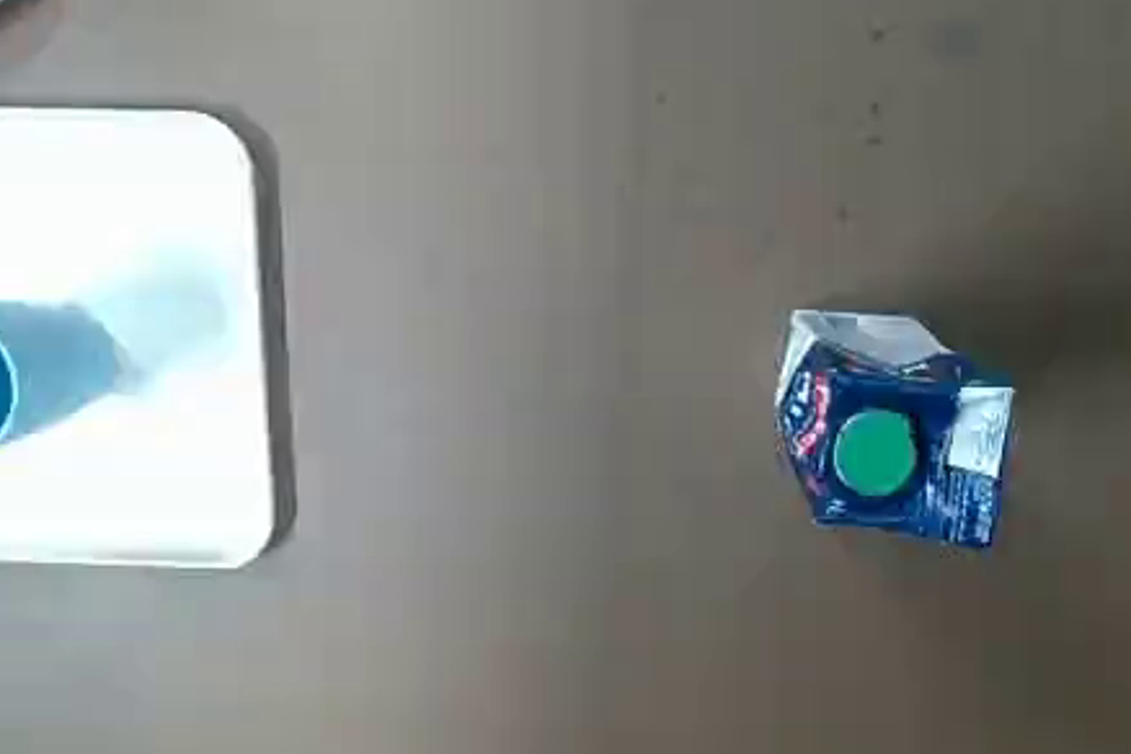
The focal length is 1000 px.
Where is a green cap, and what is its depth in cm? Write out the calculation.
Location: (879, 440)
Endpoints: (876, 409), (876, 497)
Apparent size = 497 − 409 = 88 px
Real size ≈ 3.5 cm
Depth = focal length × real size ÷ apparent size = 1000 × 3.5 ÷ 88 = 39.8 cm
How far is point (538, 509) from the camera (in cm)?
60.2
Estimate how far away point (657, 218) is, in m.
0.567
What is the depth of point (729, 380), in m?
0.585
